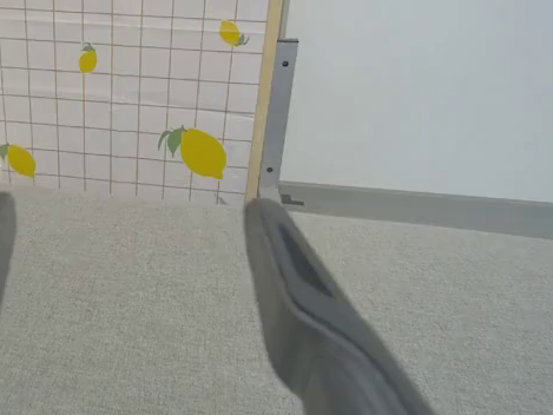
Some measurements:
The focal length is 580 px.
foreground pick, the spot at pixel x=327, y=371 vs the spot at pixel x=33, y=222:
spot at pixel x=327, y=371
foreground pick, the spot at pixel x=289, y=314 vs the spot at pixel x=219, y=24:
spot at pixel x=289, y=314
foreground pick, the spot at pixel x=440, y=192 vs the spot at pixel x=99, y=92:
spot at pixel x=99, y=92
